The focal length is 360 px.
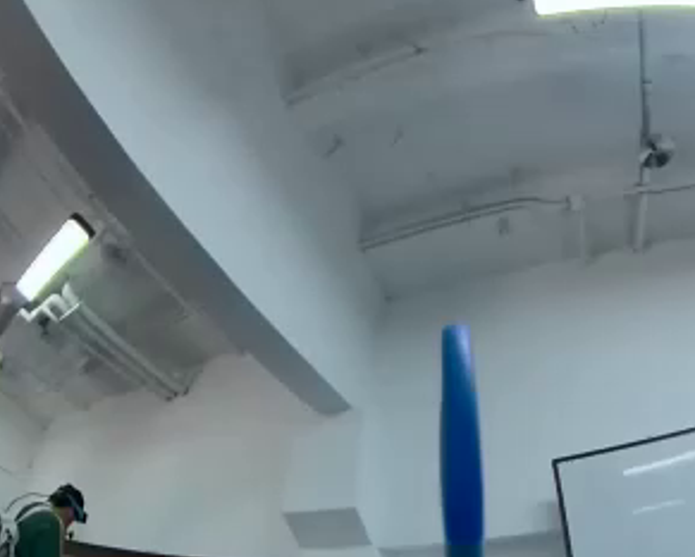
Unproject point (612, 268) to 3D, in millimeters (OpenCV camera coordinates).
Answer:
(1561, -151, 1833)

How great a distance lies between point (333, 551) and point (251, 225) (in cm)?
142.2

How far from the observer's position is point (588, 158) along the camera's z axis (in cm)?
183.4

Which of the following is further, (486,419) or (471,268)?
(471,268)

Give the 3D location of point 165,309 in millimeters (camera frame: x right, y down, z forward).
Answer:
(-1544, 199, 3155)

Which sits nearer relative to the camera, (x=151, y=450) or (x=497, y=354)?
(x=497, y=354)

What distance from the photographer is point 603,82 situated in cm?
157.4

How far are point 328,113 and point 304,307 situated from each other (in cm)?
103.7

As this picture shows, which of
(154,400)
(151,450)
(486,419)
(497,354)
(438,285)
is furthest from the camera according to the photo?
(154,400)

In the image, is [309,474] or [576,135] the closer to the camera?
[309,474]

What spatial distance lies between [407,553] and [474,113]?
7.453 ft

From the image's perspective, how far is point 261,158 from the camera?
5.544ft

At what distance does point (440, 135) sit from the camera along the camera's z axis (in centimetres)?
203.1

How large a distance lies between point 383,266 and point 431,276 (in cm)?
31.7

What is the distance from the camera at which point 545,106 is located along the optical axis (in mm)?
1762

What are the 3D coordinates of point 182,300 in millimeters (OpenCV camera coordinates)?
(-1226, 116, 2790)

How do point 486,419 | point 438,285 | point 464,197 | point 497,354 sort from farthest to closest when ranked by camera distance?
point 438,285 → point 464,197 → point 497,354 → point 486,419

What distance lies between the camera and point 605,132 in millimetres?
1722

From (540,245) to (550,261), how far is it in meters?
0.15

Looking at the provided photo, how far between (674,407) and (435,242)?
1.62 metres

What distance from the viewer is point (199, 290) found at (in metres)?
1.39

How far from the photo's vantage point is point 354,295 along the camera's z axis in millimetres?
2138

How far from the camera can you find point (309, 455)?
1.65m
